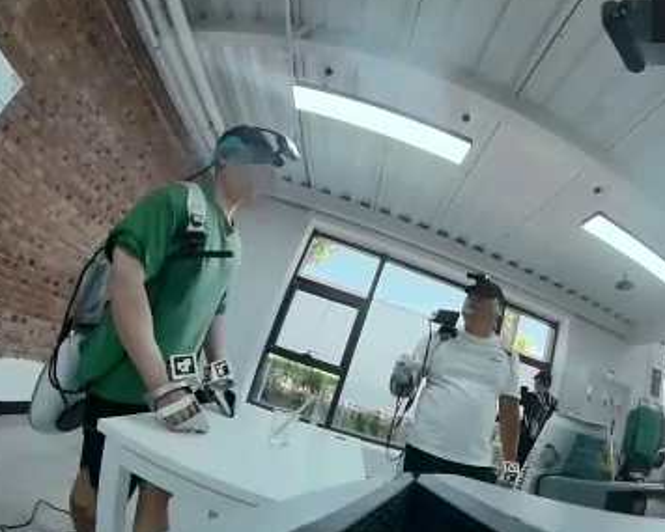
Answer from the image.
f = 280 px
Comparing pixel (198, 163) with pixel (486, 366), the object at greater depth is pixel (198, 163).
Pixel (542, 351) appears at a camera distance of 2.91 m.
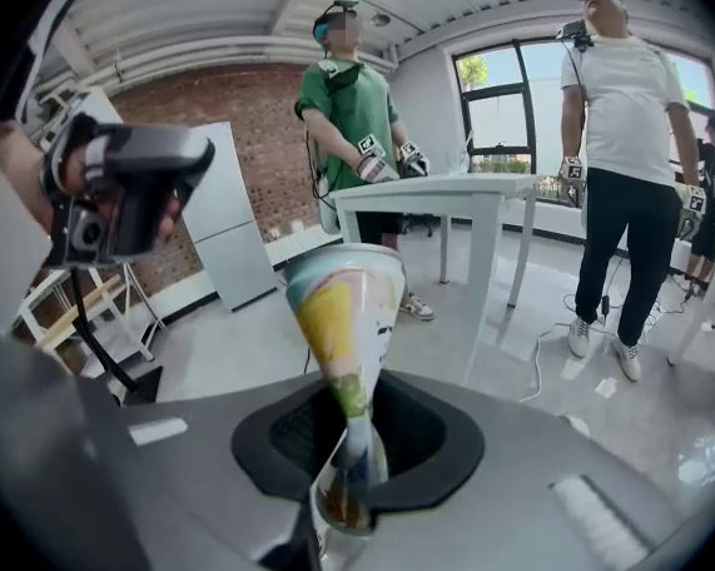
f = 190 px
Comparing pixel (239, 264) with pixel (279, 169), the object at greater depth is pixel (279, 169).
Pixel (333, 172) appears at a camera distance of 0.75 m.
